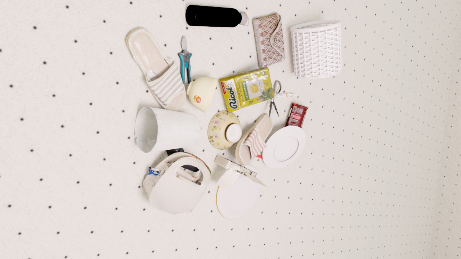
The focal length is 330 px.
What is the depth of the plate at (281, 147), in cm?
135.7
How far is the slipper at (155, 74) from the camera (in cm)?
98.1
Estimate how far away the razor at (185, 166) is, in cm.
110.1
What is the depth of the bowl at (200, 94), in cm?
106.0
